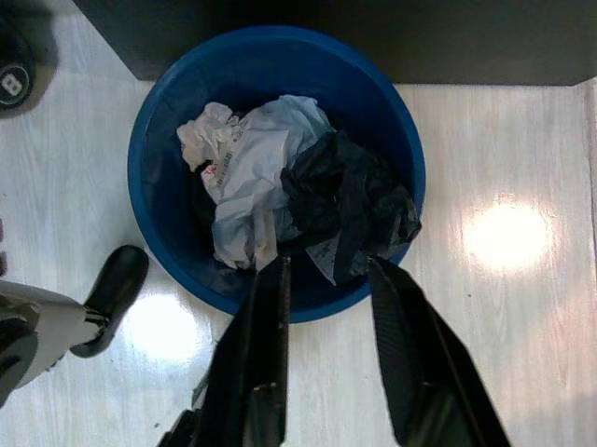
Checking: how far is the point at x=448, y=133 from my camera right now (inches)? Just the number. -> 25.5
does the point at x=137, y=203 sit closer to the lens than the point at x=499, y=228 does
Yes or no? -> Yes
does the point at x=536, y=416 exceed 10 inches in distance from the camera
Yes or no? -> Yes
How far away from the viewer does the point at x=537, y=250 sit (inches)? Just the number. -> 26.4
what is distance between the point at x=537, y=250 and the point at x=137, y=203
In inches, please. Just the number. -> 25.7
